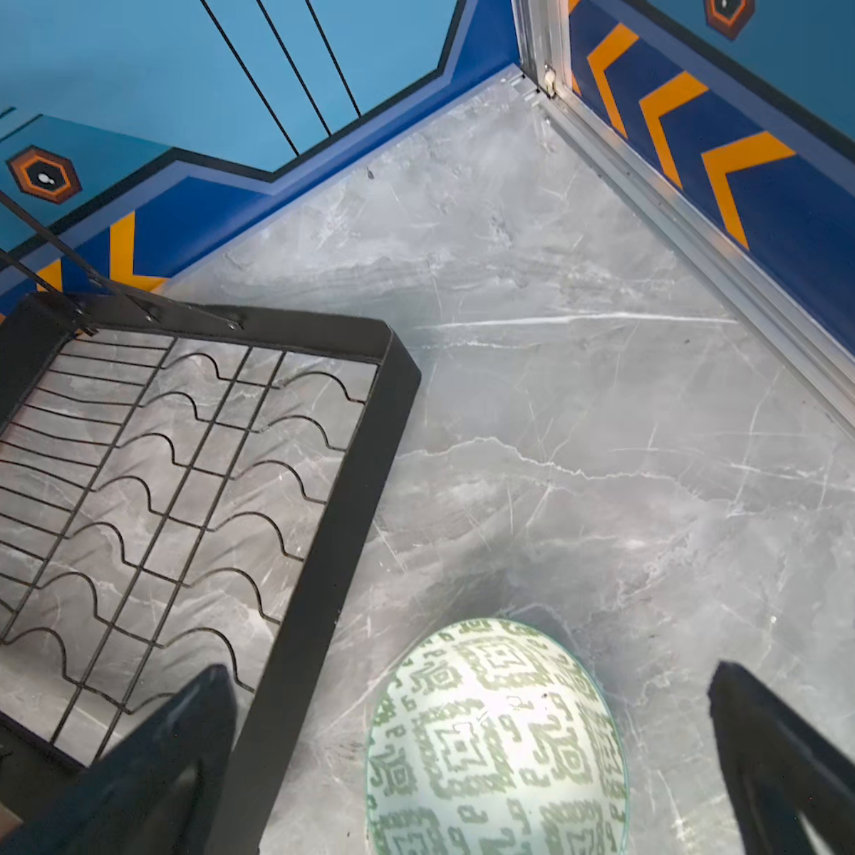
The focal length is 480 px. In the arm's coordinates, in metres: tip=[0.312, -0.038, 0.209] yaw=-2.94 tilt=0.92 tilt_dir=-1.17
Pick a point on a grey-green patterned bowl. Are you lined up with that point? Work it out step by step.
Grey-green patterned bowl: pixel (480, 770)
Spot straight below the gripper: (563, 670)
Offset right in the picture ≈ -0.038 m
Offset up in the picture ≈ -0.041 m
Picture right, in the arm's axes = (cos(yaw), sin(yaw)) = (cos(-2.94), sin(-2.94)) = (-0.980, -0.200)
Picture up, in the arm's axes = (-sin(yaw), cos(yaw)) = (0.200, -0.980)
Move = offset right × picture right + offset up × picture up = -0.038 × (-0.980, -0.200) + (-0.041) × (0.200, -0.980) = (0.029, 0.048) m
Goal = tip + move = (0.312, -0.038) + (0.029, 0.048) = (0.341, 0.010) m
Length of the move = √(0.029² + 0.048²) = 0.056 m
Lined up (within 0.02 m)? 0.056 ≥ 0.02, so no
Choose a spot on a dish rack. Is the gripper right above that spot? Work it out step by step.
Dish rack: pixel (110, 529)
Spot straight below the gripper: (563, 670)
Offset right in the picture ≈ -0.348 m
Offset up in the picture ≈ 0.086 m
Picture right, in the arm's axes = (cos(yaw), sin(yaw)) = (cos(-2.94), sin(-2.94)) = (-0.980, -0.200)
Picture up, in the arm's axes = (-sin(yaw), cos(yaw)) = (0.200, -0.980)
Move = offset right × picture right + offset up × picture up = -0.348 × (-0.980, -0.200) + 0.086 × (0.200, -0.980) = (0.358, -0.015) m
Goal = tip + move = (0.312, -0.038) + (0.358, -0.015) = (0.670, -0.053) m
Length of the move = √(0.358² + (-0.015)²) = 0.358 m
Lined up (within 0.02 m)? 0.358 ≥ 0.02, so no
